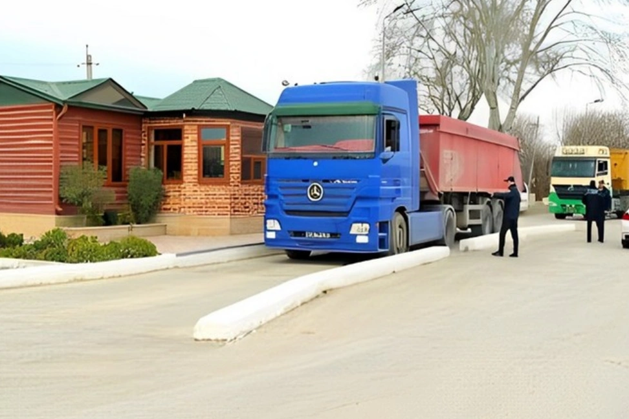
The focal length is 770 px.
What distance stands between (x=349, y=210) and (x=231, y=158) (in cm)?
809

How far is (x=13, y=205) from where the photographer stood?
21134 millimetres

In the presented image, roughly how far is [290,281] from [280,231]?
4.54 metres

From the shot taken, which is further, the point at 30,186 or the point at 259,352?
the point at 30,186

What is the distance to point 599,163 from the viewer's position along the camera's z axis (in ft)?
117

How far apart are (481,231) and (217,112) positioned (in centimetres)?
837

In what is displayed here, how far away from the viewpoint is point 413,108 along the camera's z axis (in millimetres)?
17115

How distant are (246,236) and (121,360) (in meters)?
14.5

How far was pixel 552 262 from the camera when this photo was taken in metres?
16.2

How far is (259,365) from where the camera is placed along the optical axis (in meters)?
7.38

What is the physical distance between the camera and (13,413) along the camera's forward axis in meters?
5.94

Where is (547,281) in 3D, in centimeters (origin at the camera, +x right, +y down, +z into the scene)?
(399, 123, 1313)

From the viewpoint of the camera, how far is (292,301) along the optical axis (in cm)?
1026

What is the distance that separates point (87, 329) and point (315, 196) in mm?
6940

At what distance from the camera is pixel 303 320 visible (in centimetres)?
958

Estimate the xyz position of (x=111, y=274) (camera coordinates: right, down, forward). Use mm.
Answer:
(-3549, 1138, 13713)

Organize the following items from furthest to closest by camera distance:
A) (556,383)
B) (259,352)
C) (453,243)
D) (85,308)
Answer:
(453,243)
(85,308)
(259,352)
(556,383)

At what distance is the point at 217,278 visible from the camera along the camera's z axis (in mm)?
13737

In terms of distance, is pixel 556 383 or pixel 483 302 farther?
pixel 483 302

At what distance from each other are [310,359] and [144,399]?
1.84 m

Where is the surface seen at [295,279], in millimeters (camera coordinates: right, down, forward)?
(-277, 1023, 11325)

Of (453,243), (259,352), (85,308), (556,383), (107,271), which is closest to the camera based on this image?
(556,383)

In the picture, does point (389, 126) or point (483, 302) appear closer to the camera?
point (483, 302)
